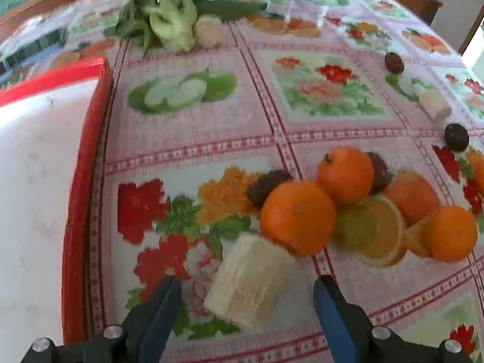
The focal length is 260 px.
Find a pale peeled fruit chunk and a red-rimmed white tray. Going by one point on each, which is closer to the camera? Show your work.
Pale peeled fruit chunk: at (252, 274), depth ≈ 10.5 cm
Red-rimmed white tray: at (26, 158), depth ≈ 14.8 cm
Depths: 10.5 < 14.8
Answer: pale peeled fruit chunk
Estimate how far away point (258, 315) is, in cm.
10.3
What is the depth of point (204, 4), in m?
0.246
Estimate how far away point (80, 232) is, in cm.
11.2
